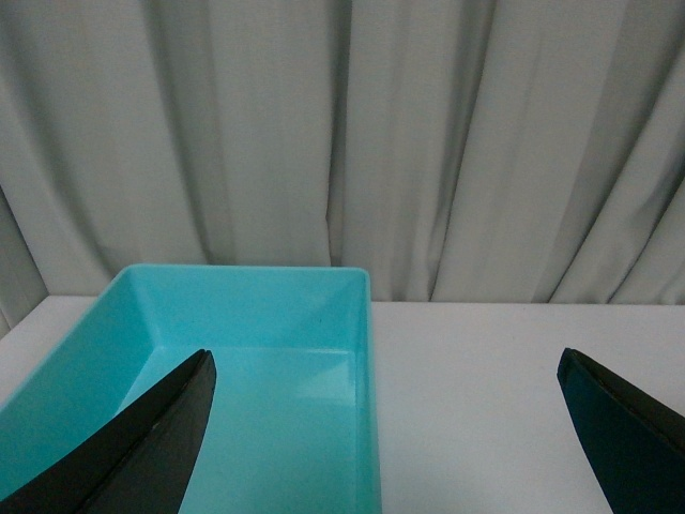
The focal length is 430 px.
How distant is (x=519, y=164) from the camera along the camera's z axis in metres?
0.425

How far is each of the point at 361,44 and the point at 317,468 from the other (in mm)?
360

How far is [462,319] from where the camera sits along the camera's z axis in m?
0.517

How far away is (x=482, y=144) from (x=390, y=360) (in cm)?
23.9

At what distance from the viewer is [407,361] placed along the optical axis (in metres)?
0.456

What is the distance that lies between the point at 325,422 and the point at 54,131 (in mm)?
394

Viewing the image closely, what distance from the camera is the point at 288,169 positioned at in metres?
0.434

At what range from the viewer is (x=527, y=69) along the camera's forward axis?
0.373 metres

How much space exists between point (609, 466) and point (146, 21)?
1.395 feet

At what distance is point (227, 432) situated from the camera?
378mm

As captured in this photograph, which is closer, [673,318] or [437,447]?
[437,447]

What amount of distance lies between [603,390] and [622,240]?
47.9 centimetres

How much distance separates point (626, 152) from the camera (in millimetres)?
427

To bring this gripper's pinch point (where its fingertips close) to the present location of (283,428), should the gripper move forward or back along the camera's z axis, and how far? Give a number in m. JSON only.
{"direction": "forward", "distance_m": 0.280}

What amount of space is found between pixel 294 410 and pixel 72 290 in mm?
356

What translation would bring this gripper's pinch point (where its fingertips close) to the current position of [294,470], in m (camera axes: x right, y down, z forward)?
(-0.047, 0.148, 0.245)

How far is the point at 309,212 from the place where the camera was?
46.3 centimetres

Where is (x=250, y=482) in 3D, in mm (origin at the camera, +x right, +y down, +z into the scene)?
(-73, 174, 338)

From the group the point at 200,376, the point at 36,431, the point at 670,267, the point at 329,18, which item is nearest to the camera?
the point at 200,376

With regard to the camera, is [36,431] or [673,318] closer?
[36,431]

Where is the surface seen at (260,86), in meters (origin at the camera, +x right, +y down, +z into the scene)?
(-0.074, -0.161, 0.387)

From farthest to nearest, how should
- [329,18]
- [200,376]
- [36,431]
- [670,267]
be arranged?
[670,267] > [329,18] > [36,431] > [200,376]

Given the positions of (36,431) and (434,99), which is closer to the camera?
(36,431)

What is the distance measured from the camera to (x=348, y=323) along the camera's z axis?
44.9cm

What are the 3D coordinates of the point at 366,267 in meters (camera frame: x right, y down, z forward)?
(0.029, 0.005, 0.511)

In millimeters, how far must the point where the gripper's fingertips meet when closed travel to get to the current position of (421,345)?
390

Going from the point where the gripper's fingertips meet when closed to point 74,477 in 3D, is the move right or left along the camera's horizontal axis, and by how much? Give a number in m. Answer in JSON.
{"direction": "left", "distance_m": 0.048}
